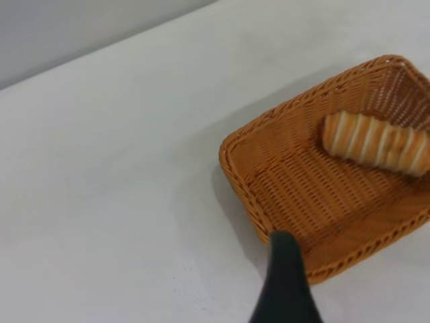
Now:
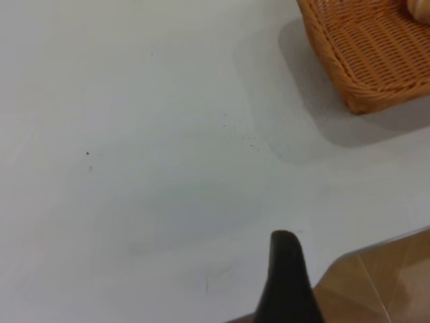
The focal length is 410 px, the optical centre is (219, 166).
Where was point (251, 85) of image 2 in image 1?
[194, 238]
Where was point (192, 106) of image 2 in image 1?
[140, 271]
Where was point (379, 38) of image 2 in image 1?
[303, 178]
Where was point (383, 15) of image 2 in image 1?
[303, 150]
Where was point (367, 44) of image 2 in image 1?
[292, 186]
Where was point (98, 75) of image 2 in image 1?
[37, 248]
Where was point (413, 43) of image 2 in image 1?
[332, 180]
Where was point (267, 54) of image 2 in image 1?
[204, 201]
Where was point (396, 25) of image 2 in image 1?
[316, 162]
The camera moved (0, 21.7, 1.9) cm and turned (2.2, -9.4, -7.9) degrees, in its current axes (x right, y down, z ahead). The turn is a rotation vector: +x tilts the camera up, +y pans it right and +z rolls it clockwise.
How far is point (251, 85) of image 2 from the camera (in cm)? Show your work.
Same point in image 1: (194, 238)
Lens distortion: small
Without the rotation = (194, 238) rotated by (-2.2, 9.4, 7.9) degrees = (250, 255)
Shift in y = 255 - 85 = 170 px
Pixels from centre = 255 - 166 = 89 px
Depth = (focal length * move down - pixels from centre * move ahead) / shift = (410 * 21.7 - 89 * 1.9) / 170 = (8897 - 169.1) / 170 = 8727.9 / 170 = 51.3 cm
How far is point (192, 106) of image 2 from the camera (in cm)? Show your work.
Same point in image 1: (140, 271)
Lens distortion: small
Without the rotation = (140, 271) rotated by (-2.2, 9.4, 7.9) degrees = (193, 278)
Shift in y = 278 - 106 = 172 px
Pixels from centre = 278 - 166 = 112 px
Depth = (focal length * move down - pixels from centre * move ahead) / shift = (410 * 21.7 - 112 * 1.9) / 172 = (8897 - 212.8) / 172 = 8684.2 / 172 = 50.5 cm
